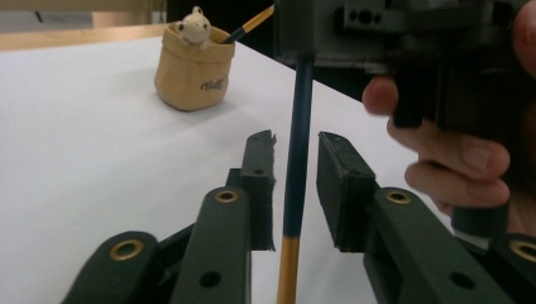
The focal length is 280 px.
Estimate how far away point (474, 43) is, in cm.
9.5
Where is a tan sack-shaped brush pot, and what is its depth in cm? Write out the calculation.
Location: (194, 66)
Opposite edges: (159, 61), (227, 74)
Size in the image = √((227 − 159)² + (74 − 61)²) = 69 px
True size ≈ 7.3 cm
Distance from the camera = focal length × true size ÷ size in the image = 280 × 7.3 ÷ 69 = 29.6 cm
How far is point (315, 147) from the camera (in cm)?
32.6
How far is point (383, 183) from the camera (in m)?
0.305
